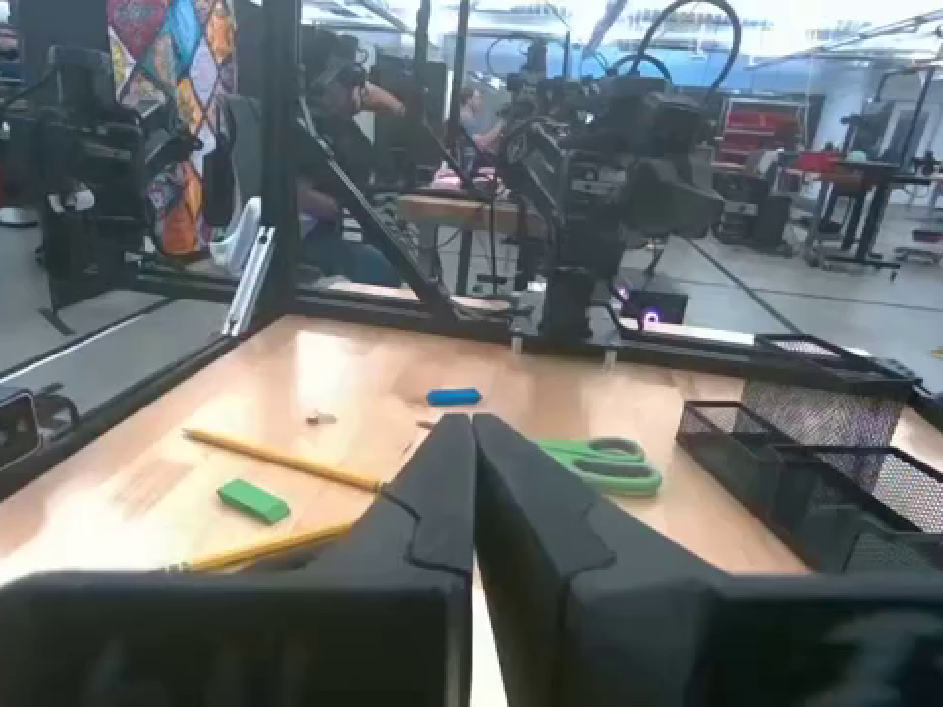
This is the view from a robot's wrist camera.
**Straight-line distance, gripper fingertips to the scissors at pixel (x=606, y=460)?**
approx. 0.411 metres

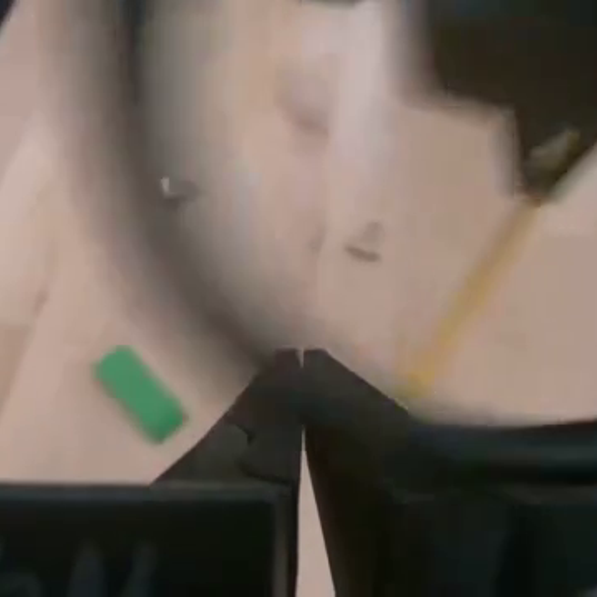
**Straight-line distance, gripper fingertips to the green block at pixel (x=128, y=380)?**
approx. 0.167 metres

